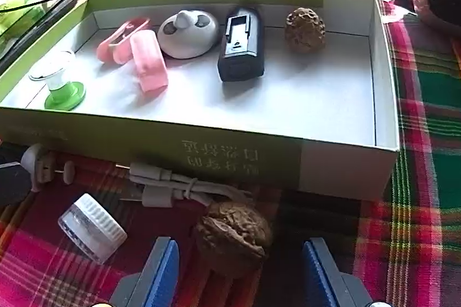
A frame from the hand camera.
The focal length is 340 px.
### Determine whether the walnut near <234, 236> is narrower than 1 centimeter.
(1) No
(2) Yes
1

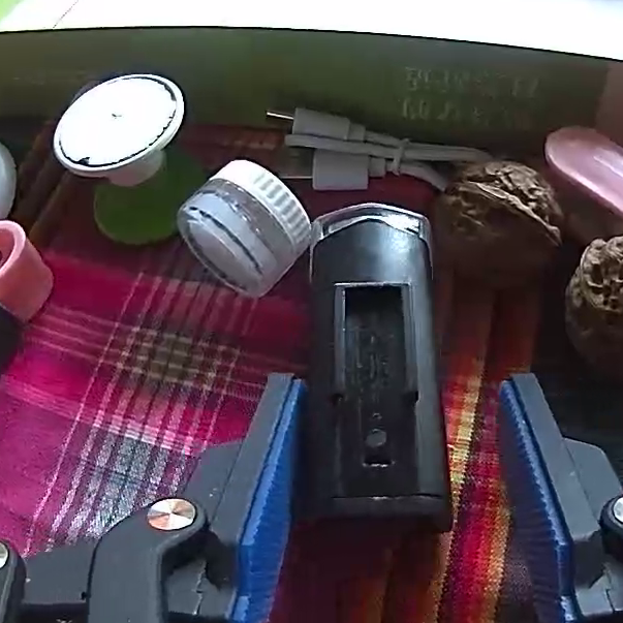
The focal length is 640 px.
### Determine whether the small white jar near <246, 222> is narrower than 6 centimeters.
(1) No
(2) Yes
2

